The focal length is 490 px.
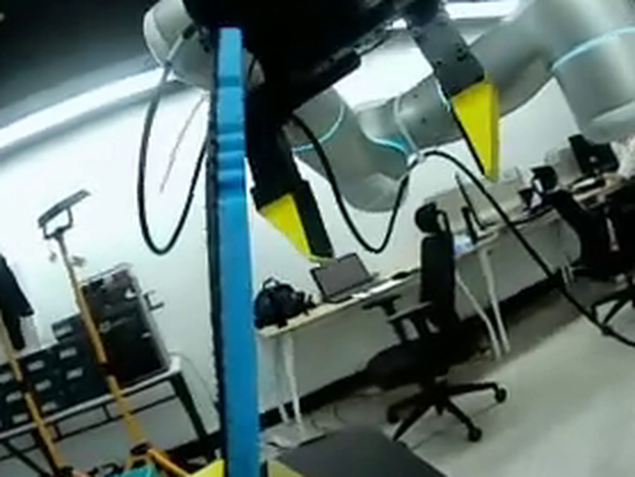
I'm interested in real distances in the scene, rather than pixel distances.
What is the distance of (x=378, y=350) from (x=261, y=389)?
2.787 ft

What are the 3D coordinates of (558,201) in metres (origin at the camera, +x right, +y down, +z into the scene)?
(1.379, -0.236, 2.502)

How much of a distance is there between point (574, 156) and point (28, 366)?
4433mm

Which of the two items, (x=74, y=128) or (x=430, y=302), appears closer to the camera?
(x=430, y=302)

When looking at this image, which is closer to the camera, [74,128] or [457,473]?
[457,473]

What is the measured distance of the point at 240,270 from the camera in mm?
84

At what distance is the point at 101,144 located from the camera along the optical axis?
303.5cm

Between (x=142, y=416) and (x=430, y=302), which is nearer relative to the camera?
(x=430, y=302)

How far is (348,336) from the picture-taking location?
324.5 cm

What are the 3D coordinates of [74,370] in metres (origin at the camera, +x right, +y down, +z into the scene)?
(-1.420, 0.767, 2.496)

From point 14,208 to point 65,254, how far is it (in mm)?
1104

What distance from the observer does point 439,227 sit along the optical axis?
241.8cm

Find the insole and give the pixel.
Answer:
(234, 329)

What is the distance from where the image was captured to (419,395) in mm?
2432

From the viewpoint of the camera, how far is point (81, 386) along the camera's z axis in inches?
98.10

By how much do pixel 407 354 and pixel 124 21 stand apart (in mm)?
2812

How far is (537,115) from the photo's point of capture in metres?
3.79

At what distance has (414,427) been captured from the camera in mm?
2444
